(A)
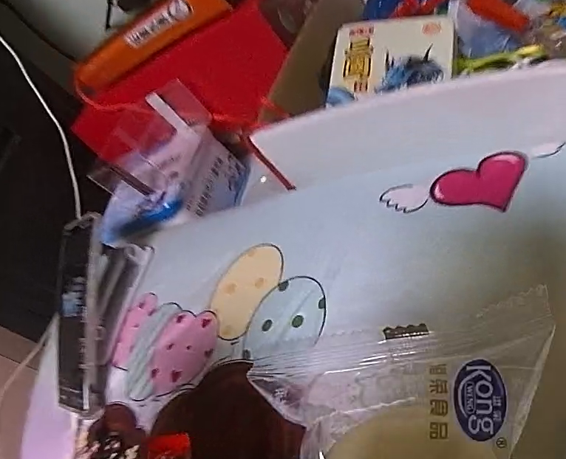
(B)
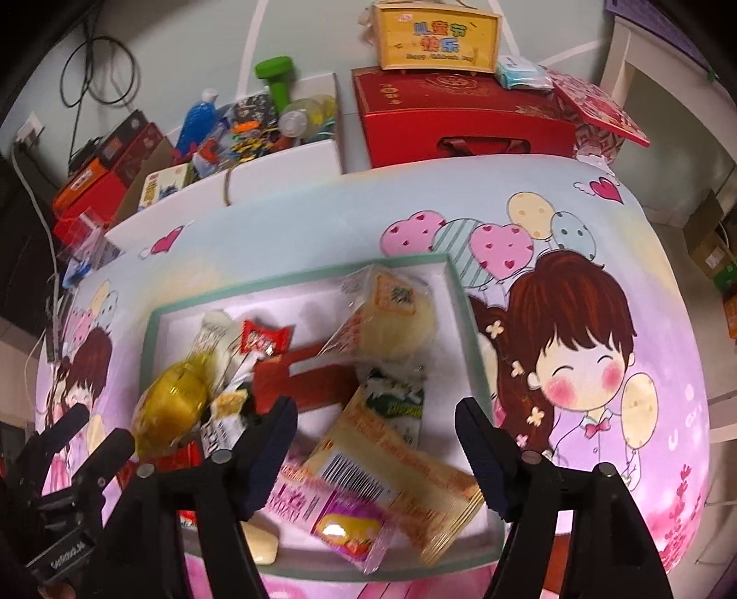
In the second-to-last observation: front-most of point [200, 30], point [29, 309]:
point [200, 30]
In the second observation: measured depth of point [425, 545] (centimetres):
11.5
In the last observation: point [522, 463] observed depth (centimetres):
6.7
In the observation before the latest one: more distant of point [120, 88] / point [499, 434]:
point [120, 88]
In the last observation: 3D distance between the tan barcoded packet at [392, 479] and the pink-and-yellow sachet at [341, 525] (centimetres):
5.6
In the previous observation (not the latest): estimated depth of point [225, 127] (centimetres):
48.2
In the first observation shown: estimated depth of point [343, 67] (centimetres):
36.7
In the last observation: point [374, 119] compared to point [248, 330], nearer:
point [248, 330]
